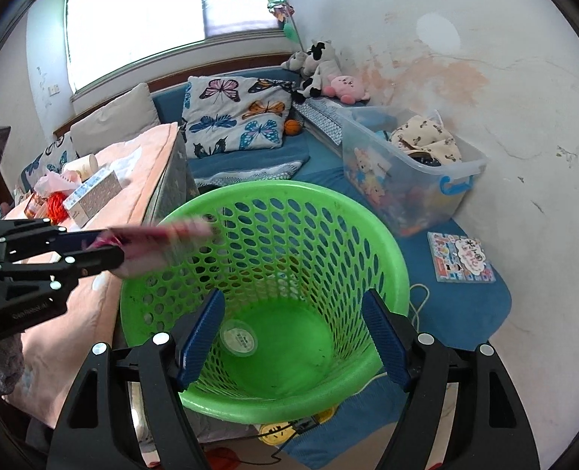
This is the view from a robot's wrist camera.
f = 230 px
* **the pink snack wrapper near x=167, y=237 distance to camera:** 16 cm
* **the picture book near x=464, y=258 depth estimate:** 52 cm
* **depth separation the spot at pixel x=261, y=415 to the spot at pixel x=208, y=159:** 90 cm
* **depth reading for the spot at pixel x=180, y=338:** 7 cm
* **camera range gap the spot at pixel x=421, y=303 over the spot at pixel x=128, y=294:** 28 cm
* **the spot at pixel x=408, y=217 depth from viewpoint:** 56 cm
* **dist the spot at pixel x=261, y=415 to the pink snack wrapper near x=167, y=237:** 14 cm
